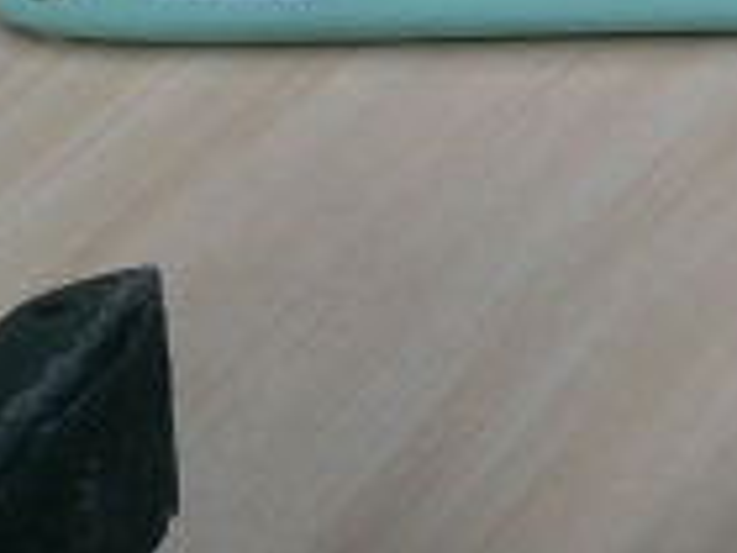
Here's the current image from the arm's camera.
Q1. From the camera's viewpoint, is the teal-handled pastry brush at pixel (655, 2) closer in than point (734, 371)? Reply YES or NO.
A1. NO

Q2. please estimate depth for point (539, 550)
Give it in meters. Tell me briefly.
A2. Somewhere near 0.128 meters.

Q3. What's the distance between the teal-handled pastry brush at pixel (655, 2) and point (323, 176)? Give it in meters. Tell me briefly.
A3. Just about 0.053 meters.

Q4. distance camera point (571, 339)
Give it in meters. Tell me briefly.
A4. Close to 0.140 meters.

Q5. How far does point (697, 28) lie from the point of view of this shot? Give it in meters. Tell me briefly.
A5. Roughly 0.159 meters from the viewpoint.

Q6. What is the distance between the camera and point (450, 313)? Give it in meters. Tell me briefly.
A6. That's 0.143 meters.

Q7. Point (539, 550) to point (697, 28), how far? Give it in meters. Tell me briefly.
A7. Approximately 0.078 meters.

